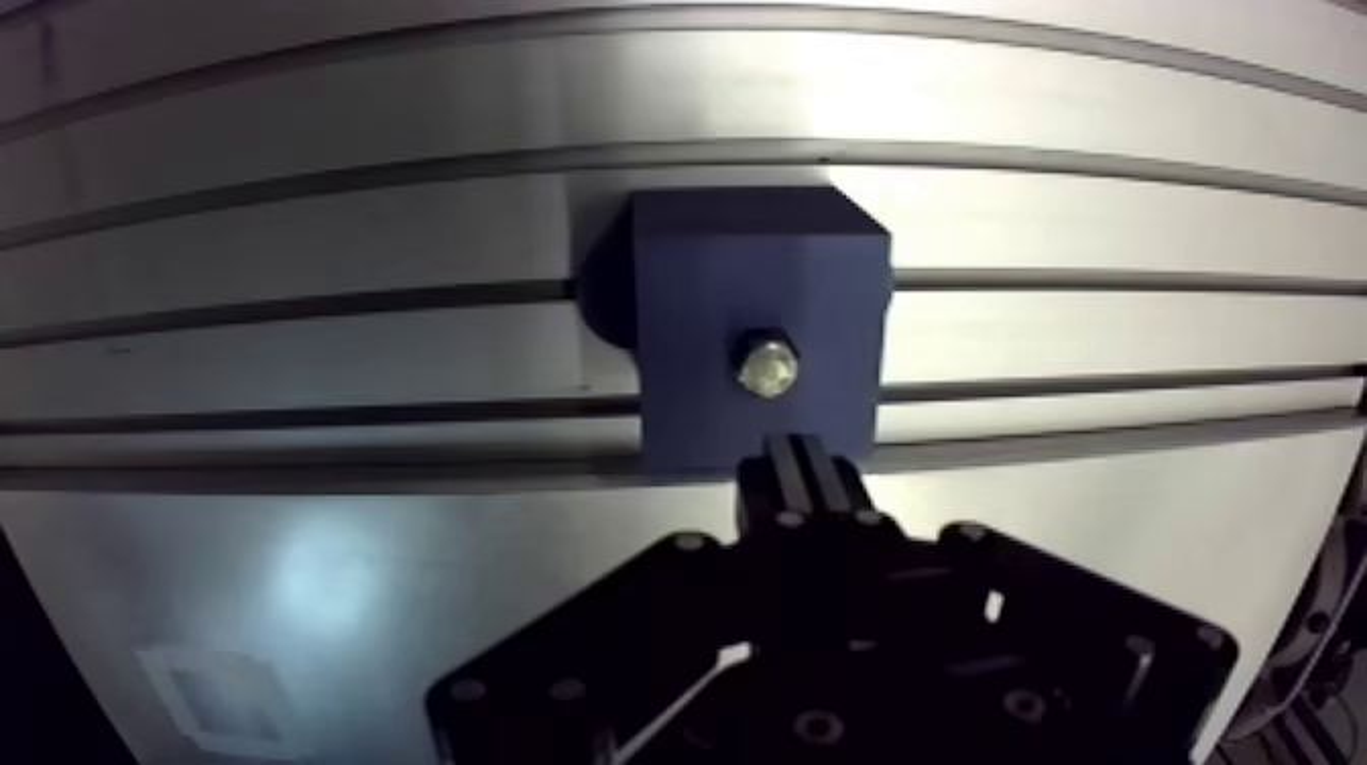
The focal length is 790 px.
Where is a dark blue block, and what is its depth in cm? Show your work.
Pixel: (761, 259)
Edges: (638, 334), (884, 321)
Size in pixels = √((884 - 638)² + (334 - 321)²) = 246 px
Actual size ≈ 7.3 cm
Depth = focal length × actual size / size in pixels = 790 × 7.3 / 246 = 23.4 cm
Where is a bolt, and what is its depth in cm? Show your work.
Pixel: (765, 355)
Edges: (766, 332), (766, 397)
Size in pixels = 397 - 332 = 65 px
Actual size ≈ 1.9 cm
Depth = focal length × actual size / size in pixels = 790 × 1.9 / 65 = 23.1 cm
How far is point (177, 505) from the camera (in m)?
0.320
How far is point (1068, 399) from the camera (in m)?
0.318
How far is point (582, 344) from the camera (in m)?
0.303
